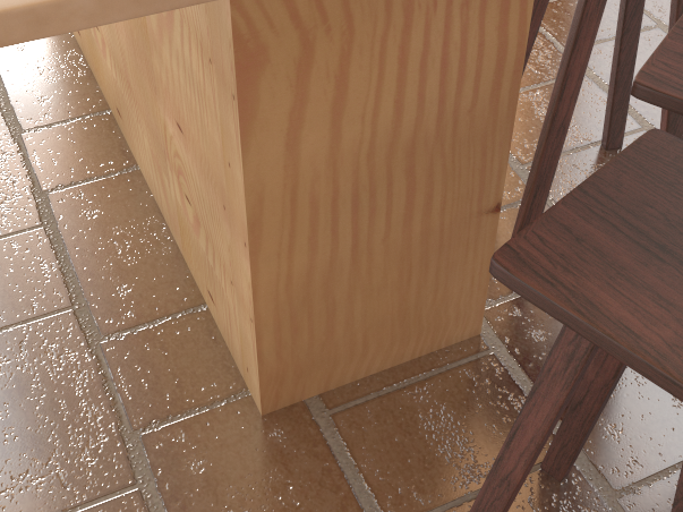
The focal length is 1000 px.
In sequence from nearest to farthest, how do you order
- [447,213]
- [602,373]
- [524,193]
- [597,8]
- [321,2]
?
[321,2]
[602,373]
[447,213]
[597,8]
[524,193]

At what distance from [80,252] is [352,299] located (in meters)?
0.81

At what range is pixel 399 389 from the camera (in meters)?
2.19

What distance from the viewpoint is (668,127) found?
92.8 inches

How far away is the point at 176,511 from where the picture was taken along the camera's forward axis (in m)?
1.98

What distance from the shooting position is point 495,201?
78.7 inches

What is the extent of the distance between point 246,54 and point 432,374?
0.97 meters

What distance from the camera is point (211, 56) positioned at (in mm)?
1622

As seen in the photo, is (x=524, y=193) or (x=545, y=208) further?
(x=545, y=208)

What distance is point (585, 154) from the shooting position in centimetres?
276

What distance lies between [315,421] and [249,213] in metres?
0.59

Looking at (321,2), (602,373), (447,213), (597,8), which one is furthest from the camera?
(597,8)

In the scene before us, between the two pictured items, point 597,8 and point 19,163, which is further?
point 19,163

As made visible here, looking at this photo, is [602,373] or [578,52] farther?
[578,52]

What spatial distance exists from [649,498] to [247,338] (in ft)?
2.83

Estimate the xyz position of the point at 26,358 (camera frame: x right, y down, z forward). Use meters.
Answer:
(-0.69, 0.22, 2.24)

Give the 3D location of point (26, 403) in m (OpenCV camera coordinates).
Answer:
(-0.66, 0.31, 2.16)

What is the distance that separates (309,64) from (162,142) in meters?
0.78

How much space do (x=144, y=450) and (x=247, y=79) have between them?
0.90m

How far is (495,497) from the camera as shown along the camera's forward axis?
1665 mm

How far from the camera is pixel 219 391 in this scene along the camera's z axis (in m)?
2.18

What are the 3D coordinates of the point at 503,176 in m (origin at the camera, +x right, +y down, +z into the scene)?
(0.32, -0.16, 1.96)

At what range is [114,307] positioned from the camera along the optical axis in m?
2.35
